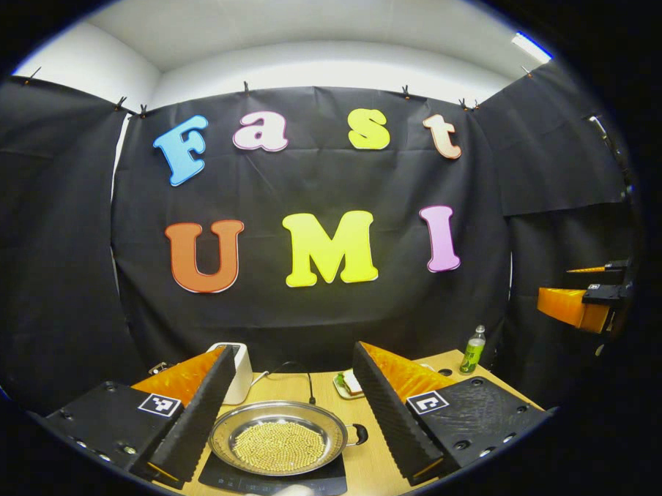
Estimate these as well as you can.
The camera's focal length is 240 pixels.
sensor-to-green bottle located at (474, 350) distance: 57.8 centimetres
the sandwich located at (349, 383) z distance from camera: 60.3 centimetres
the white toaster located at (243, 371) distance to camera: 57.2 centimetres
range to the point at (387, 238): 87.7 centimetres
